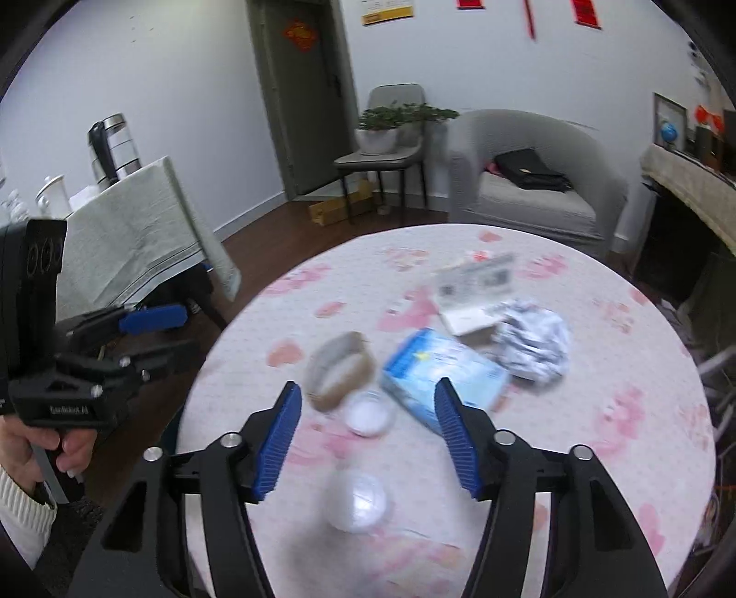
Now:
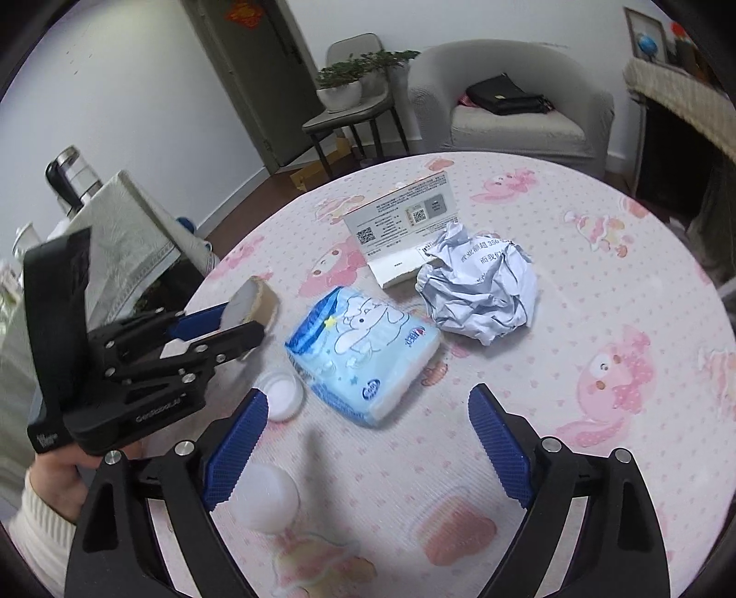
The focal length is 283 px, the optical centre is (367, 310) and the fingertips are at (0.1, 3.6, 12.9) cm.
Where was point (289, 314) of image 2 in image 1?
[374, 344]
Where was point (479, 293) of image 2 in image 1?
[541, 348]
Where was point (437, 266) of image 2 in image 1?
[513, 325]
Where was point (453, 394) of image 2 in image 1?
[513, 419]
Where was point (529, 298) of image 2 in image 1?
[568, 355]
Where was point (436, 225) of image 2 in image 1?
[497, 292]
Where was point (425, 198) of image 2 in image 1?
[495, 270]
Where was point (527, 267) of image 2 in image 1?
[568, 334]
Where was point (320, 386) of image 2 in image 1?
[420, 406]
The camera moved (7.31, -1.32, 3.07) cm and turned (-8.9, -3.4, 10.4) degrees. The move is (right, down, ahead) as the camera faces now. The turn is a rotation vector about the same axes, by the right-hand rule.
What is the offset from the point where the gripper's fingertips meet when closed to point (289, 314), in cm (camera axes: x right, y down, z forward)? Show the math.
In image 1: (374, 344)
Lens distortion: small
Without the rotation = (374, 344) rotated by (8.9, 3.4, -10.4) degrees = (393, 297)
Disparity in x = 393 − 289 = 104 px
Pixels from centre = 393 − 367 = 26 px
Depth = (focal length × move right − pixels from centre × move ahead) ÷ disparity = (283 × 7.31 − 26 × 3.07) ÷ 104 = (2068.73 − 79.82) ÷ 104 = 1988.91 ÷ 104 = 19.1 cm
Right of the camera = (x − centre x) × depth ÷ focal length = (289 − 367) × 19.1 ÷ 283 = -5.3 cm
Down from the camera = (y − centre y) × depth ÷ focal length = (314 − 310) × 19.1 ÷ 283 = 0.3 cm
From the fingertips = (right, down, depth) − fingertips = (-5.3, 0.3, 19.1) − (0.1, 3.6, 12.9) = (-5.4, -3.3, 6.2) cm
Is that point where the fingertips would close? no
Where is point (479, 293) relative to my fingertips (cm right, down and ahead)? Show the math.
In image 1: (541, 348)
Lens distortion: too large to triangulate
Depth by eye ≈ 12.1 cm
Right of the camera ≈ 5.1 cm
Down from the camera ≈ -0.8 cm
From the fingertips = (right, down, depth) − fingertips = (5.1, -0.8, 12.1) − (0.1, 3.6, 12.9) = (5.0, -4.4, -0.8) cm
Is that point where the fingertips would close? no
